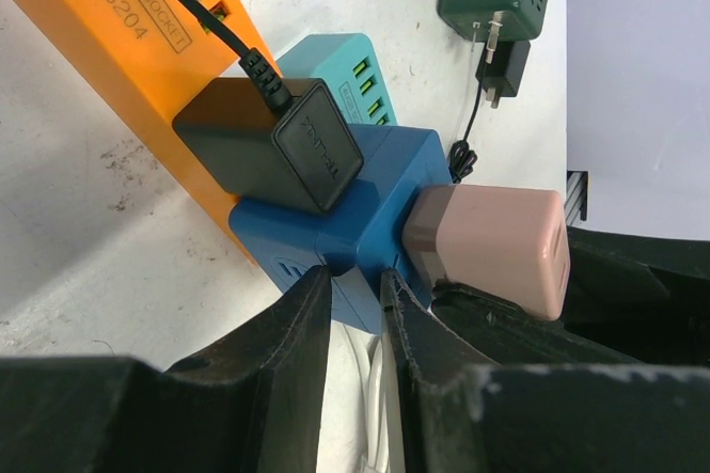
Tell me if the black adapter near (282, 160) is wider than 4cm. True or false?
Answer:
true
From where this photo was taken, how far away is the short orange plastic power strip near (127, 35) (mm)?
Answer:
132mm.
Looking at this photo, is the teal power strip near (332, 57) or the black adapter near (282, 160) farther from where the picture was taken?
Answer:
The teal power strip is further away.
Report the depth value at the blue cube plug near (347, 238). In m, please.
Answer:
0.134m, roughly.
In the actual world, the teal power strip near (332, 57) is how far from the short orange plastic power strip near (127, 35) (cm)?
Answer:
Somewhere around 8.6cm.
